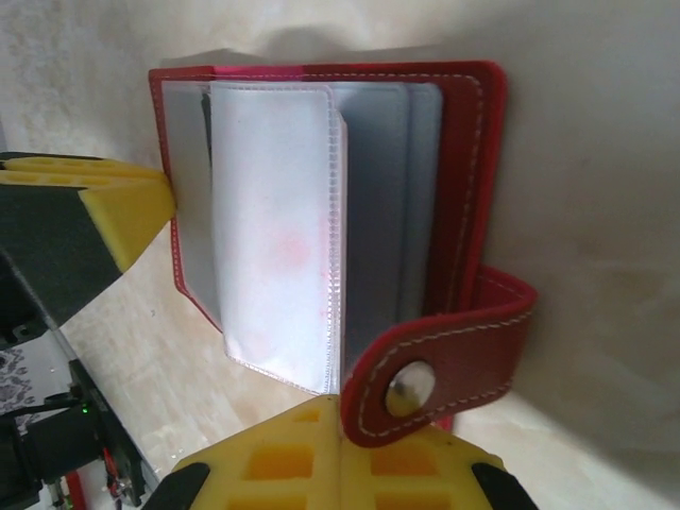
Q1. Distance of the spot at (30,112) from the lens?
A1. 388 mm

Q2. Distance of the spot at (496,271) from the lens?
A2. 91 mm

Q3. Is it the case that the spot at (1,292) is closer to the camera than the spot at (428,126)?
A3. no

